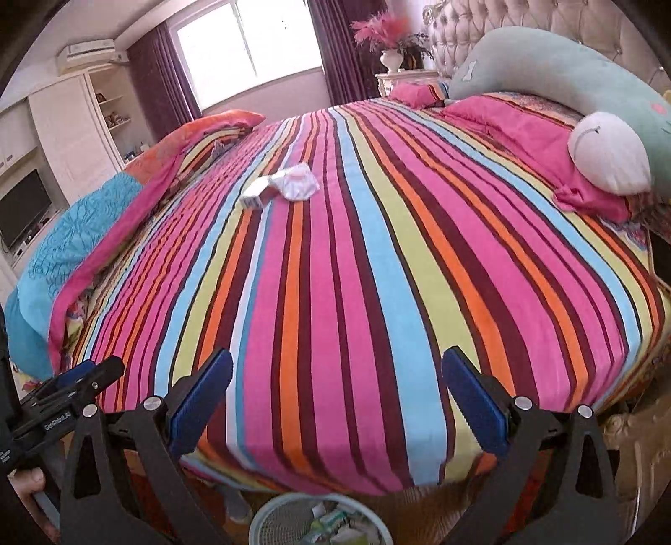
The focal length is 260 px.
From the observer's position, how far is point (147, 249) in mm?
489

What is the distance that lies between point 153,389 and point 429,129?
80.5cm

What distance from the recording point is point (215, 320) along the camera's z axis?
0.27 metres

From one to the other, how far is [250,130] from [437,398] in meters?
1.69

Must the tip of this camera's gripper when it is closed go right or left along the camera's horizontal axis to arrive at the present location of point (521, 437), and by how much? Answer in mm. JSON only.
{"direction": "right", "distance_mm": 48}

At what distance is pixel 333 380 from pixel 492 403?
14.9 cm

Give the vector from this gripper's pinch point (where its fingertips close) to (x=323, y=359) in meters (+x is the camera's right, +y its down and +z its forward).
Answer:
(-0.014, 0.035, 0.082)

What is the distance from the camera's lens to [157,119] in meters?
2.09

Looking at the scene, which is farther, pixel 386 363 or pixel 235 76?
pixel 235 76

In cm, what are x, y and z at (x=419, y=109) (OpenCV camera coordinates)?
(32.0, -66.0, 82.4)

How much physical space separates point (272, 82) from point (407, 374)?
3.08 meters

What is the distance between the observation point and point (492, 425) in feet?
0.20

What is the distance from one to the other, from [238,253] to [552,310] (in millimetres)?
402

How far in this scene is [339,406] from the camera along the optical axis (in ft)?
0.60

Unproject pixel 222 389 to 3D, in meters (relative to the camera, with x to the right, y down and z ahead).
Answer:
(-0.051, 0.050, 0.097)

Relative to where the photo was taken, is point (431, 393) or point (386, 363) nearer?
point (431, 393)

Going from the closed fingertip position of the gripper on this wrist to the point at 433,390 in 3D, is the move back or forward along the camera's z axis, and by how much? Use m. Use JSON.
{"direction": "forward", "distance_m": 0.043}

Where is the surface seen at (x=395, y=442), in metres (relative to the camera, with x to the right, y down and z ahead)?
(0.042, 0.123, 0.158)

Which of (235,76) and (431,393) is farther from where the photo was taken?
(235,76)

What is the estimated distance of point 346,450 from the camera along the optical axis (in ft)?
0.53

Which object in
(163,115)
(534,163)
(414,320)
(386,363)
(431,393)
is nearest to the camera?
(431,393)

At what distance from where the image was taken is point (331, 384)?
19.5 centimetres

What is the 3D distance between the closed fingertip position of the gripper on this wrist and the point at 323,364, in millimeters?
89

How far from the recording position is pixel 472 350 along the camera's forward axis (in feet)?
0.60

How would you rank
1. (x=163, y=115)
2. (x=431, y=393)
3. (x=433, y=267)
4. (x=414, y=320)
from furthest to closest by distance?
(x=163, y=115)
(x=433, y=267)
(x=414, y=320)
(x=431, y=393)

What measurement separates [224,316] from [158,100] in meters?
3.39

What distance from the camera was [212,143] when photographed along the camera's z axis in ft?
2.96
